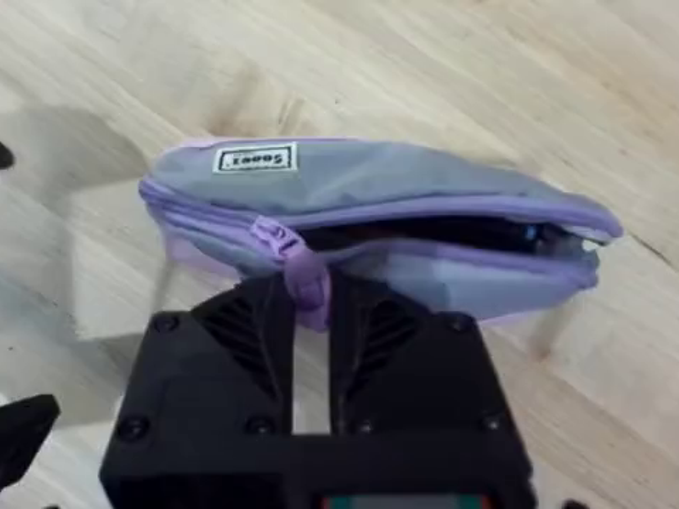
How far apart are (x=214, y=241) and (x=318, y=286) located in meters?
0.058

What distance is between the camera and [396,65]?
0.960ft

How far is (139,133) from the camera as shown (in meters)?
0.291

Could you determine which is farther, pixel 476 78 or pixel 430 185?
pixel 476 78

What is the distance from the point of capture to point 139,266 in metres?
0.298

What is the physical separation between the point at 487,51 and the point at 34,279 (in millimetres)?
293

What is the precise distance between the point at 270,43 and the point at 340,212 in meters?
0.135

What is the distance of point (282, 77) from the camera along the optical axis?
29.1 centimetres

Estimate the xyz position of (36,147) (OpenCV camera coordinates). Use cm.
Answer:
(-17.6, -6.2, 28.9)

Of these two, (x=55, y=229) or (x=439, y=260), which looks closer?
(x=439, y=260)

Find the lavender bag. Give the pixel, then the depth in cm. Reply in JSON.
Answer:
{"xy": [386, 178], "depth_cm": 21.7}

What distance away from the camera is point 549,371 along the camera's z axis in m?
0.314

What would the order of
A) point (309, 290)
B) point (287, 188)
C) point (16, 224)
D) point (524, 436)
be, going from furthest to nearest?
point (524, 436), point (16, 224), point (287, 188), point (309, 290)

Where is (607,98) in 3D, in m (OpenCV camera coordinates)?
(0.150, -0.088, 0.299)

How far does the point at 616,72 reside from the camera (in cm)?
29.8

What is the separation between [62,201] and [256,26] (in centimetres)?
15.1

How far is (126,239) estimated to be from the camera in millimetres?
297

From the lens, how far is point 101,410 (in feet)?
1.005
